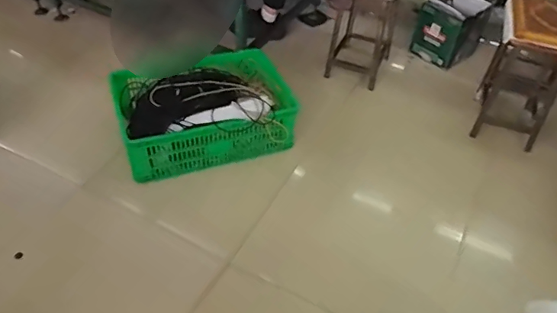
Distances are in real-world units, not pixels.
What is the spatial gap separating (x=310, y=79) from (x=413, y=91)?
544 millimetres

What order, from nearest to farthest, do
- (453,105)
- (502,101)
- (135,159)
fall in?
(135,159)
(502,101)
(453,105)

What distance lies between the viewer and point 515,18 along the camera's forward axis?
165.3 centimetres

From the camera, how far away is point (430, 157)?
1909 millimetres

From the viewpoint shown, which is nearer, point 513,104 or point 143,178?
point 143,178

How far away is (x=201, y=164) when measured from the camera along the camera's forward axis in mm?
1757

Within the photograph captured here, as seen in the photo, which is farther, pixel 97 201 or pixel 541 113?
pixel 541 113

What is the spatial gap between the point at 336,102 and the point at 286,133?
14.43 inches

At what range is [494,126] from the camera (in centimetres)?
198.4

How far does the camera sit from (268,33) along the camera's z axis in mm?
2433

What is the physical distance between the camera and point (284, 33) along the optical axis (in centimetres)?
248.2

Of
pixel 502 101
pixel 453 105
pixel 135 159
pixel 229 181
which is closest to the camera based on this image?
pixel 135 159

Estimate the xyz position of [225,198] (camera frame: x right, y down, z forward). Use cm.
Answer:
(-20.6, 16.4, 183.1)

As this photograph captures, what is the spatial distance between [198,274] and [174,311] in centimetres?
16.8

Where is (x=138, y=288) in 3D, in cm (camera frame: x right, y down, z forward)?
(-53.6, 50.7, 180.6)

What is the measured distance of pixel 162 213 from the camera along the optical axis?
1.78 metres

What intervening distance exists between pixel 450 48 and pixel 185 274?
160.6 centimetres

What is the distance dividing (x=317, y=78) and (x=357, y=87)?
0.645ft

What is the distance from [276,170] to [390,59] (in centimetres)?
115.4

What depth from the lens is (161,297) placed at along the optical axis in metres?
1.83

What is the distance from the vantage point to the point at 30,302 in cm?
169.2

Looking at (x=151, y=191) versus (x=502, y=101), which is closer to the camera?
(x=151, y=191)

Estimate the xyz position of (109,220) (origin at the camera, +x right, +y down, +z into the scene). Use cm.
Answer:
(-62.0, 23.4, 172.9)
